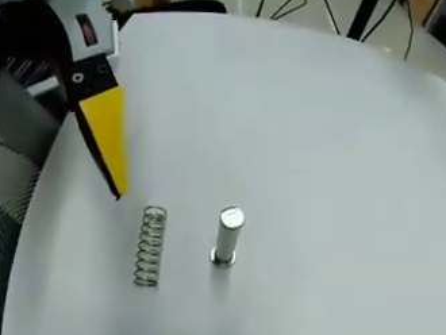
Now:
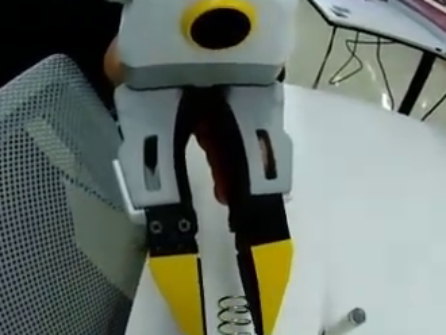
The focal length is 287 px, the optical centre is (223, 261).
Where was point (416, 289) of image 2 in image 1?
[346, 201]
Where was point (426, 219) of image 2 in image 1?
[360, 129]
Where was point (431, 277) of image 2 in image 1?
[367, 189]
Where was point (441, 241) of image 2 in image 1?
[379, 152]
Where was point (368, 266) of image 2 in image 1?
[279, 175]
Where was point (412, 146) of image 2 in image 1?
[348, 63]
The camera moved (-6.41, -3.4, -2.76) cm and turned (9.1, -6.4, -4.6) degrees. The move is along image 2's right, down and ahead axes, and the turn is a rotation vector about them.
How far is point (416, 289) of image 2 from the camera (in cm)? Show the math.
Same point in image 1: (346, 201)
Lens distortion: too large to triangulate
Depth by eye ≈ 23.7 cm
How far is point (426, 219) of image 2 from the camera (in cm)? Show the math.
Same point in image 1: (360, 129)
Lens distortion: too large to triangulate
Depth by eye ≈ 28.0 cm
